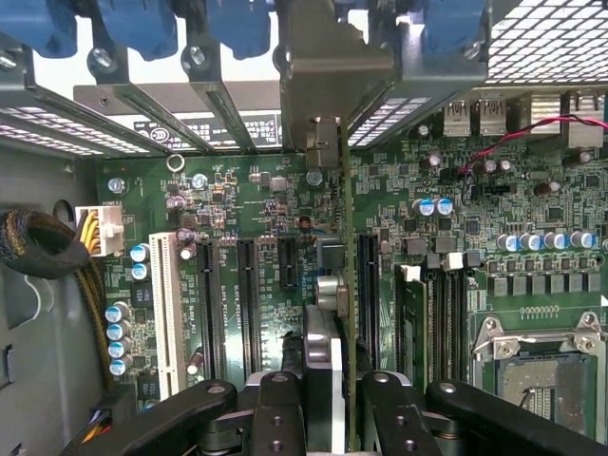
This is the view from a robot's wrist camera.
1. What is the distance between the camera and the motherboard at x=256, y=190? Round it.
19 cm
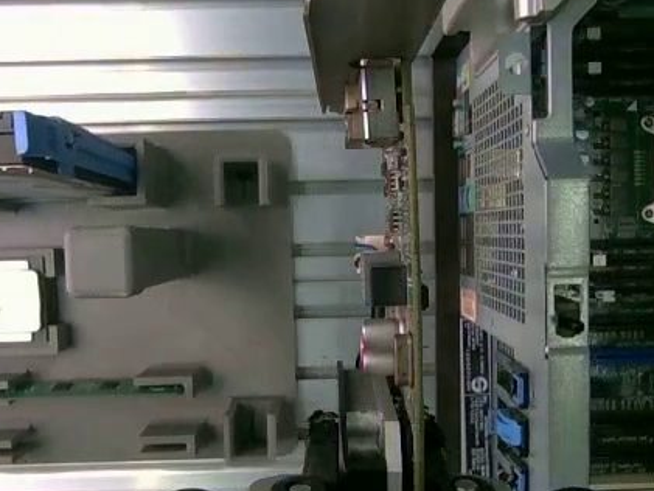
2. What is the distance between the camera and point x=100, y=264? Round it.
25 cm
